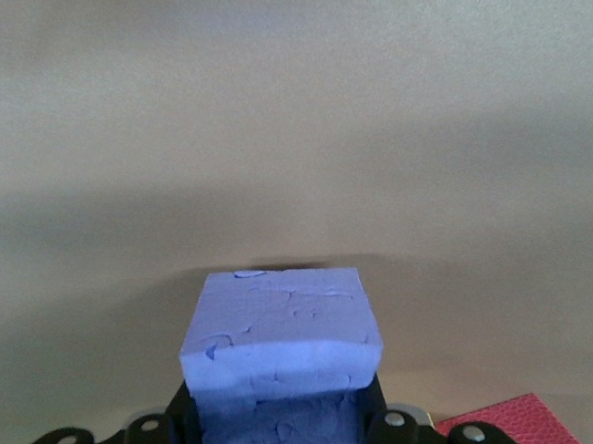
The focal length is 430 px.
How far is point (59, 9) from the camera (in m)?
0.178
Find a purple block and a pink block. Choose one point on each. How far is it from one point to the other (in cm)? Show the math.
Purple block: at (273, 334), depth ≈ 13.6 cm
Pink block: at (524, 417), depth ≈ 22.6 cm
Offset across the image ≈ 14.3 cm
Depth offset = 22.6 - 13.6 = 9.0 cm
Distance = sqrt(offset across the image^2 + depth offset^2) = sqrt(14.3^2 + 9.0^2) = 16.9 cm
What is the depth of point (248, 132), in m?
0.195
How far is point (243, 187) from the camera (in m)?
0.202
